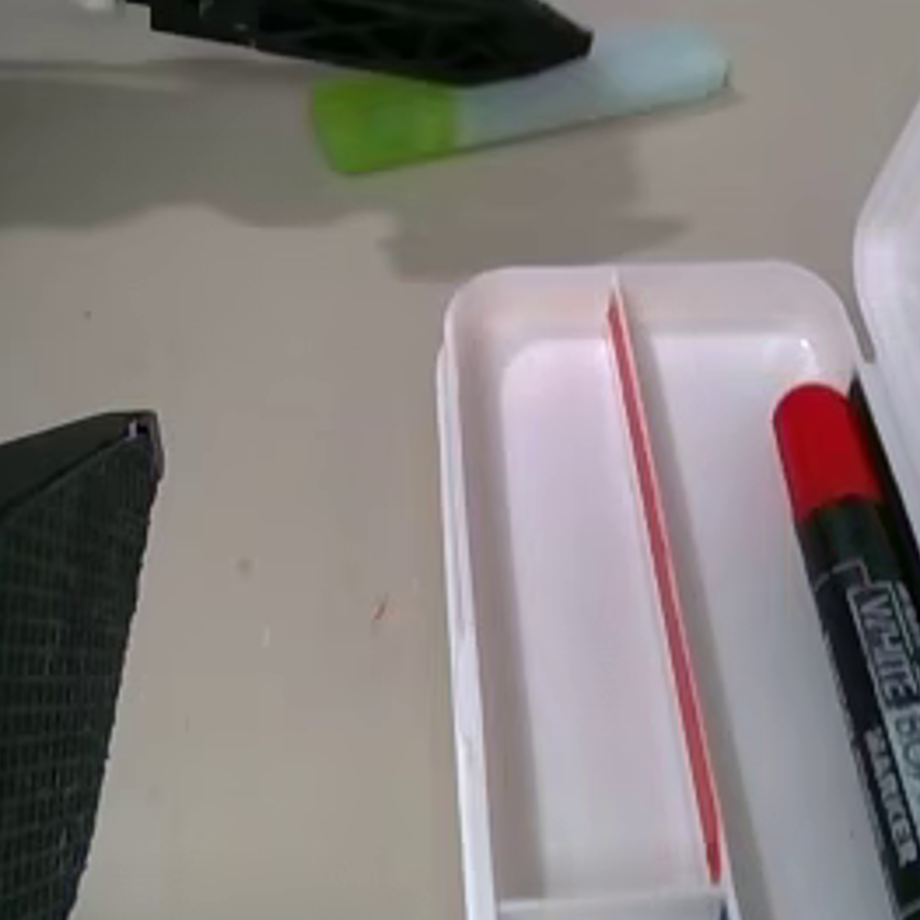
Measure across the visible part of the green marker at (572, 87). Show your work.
Real size ≈ 11.4 cm
Endpoints: (316, 133), (726, 60)
Size in the image = √((726 - 316)² + (133 - 60)²) = 416 px
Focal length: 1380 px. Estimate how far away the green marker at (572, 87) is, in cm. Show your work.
Distance from the camera = focal length · real size / size in the image = 1380 · 11.4 / 416 = 37.8 cm
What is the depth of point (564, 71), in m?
0.373
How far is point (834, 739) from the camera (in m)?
0.244
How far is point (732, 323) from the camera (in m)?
0.310
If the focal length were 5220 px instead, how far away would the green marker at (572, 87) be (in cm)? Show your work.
Distance from the camera = focal length · real size / size in the image = 5220 · 11.4 / 416 = 143.0 cm
